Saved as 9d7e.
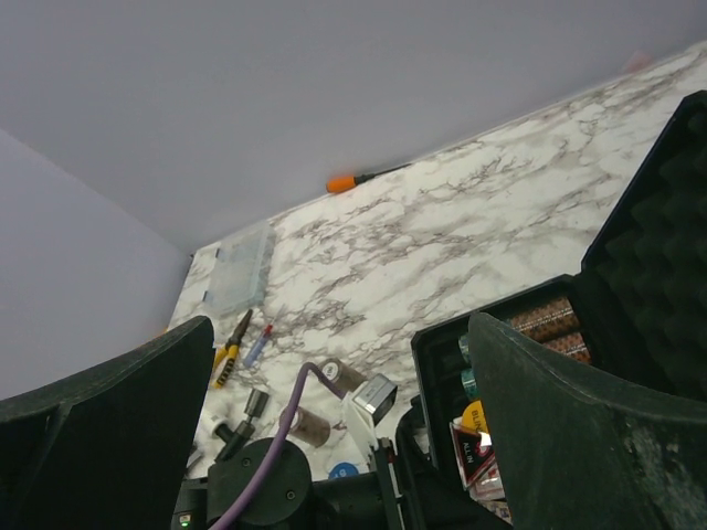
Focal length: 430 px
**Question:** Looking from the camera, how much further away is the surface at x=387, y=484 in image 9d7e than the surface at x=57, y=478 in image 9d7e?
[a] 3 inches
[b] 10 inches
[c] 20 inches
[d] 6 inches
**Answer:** [b] 10 inches

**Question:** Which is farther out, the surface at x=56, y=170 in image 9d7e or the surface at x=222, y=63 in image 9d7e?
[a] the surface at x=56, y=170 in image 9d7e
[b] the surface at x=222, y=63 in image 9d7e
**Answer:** [a] the surface at x=56, y=170 in image 9d7e

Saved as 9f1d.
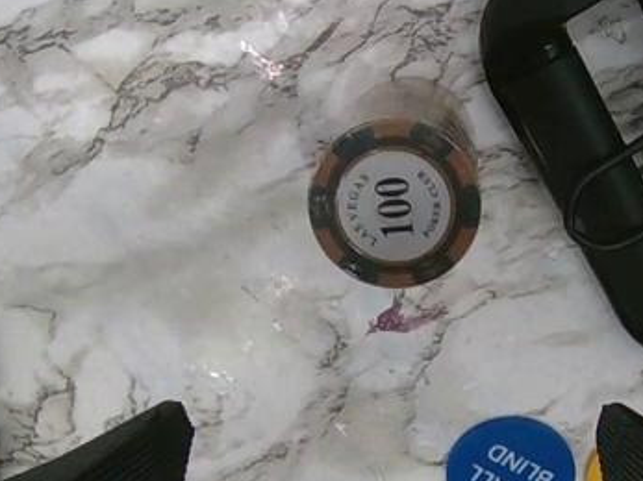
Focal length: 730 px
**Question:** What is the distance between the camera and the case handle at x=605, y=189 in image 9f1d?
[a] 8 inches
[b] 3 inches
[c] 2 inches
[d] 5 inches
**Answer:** [a] 8 inches

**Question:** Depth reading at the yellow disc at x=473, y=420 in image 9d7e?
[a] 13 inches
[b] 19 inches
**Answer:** [b] 19 inches

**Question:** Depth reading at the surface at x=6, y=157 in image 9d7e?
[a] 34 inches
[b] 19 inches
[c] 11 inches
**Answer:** [a] 34 inches

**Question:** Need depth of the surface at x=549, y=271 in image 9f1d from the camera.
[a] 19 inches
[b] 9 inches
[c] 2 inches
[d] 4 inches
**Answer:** [b] 9 inches

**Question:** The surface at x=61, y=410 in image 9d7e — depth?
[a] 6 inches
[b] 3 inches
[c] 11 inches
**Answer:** [b] 3 inches

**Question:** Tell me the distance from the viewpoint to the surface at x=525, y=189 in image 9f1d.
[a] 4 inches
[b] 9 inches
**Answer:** [b] 9 inches

